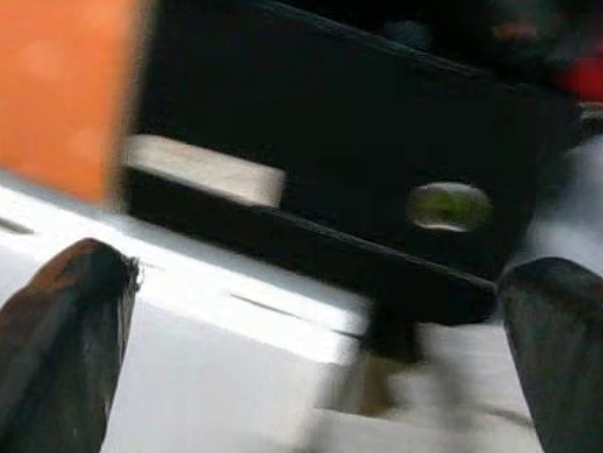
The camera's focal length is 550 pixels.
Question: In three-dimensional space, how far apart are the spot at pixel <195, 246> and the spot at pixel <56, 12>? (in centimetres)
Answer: Straight line: 11.9 cm.

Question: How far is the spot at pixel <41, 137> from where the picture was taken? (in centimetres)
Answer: Close to 25.6 cm.

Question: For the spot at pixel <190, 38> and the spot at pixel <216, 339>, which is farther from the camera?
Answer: The spot at pixel <216, 339>, by depth.

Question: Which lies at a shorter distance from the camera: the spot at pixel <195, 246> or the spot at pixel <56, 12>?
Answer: The spot at pixel <56, 12> is nearer the lens.

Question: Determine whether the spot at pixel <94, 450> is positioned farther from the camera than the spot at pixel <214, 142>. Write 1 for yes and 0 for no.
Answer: 0

